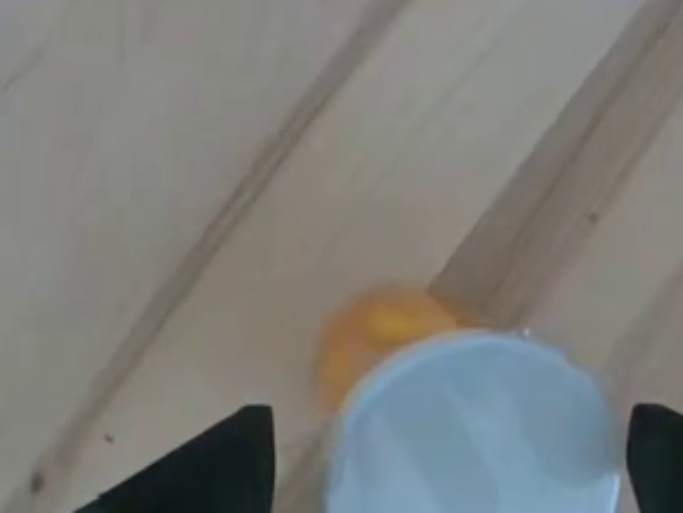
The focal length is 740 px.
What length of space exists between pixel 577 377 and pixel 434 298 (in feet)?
0.219

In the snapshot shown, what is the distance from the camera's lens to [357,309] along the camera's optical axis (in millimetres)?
169

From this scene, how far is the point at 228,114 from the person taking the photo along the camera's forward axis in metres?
0.161

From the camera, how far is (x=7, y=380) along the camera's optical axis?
0.532 feet

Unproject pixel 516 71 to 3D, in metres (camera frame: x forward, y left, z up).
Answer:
(0.167, -0.040, 0.042)

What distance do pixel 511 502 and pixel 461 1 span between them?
10.9cm

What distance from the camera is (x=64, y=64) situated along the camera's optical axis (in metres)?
0.156

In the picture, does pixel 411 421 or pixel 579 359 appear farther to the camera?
pixel 579 359

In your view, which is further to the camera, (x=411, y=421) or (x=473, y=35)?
(x=473, y=35)

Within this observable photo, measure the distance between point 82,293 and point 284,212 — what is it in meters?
0.047

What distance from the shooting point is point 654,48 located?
170mm

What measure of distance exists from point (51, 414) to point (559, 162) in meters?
0.128

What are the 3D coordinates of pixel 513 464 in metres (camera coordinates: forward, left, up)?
(0.107, -0.026, -0.031)

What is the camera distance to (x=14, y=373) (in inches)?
6.39

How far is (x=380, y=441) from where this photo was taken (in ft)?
0.341

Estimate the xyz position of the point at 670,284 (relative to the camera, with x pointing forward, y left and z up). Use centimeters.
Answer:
(17.8, -8.2, -0.7)

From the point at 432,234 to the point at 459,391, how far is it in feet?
0.225

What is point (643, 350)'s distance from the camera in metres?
0.179

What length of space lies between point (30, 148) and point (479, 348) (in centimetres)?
10.5

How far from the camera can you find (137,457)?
0.168 meters

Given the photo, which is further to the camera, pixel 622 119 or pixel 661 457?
pixel 622 119
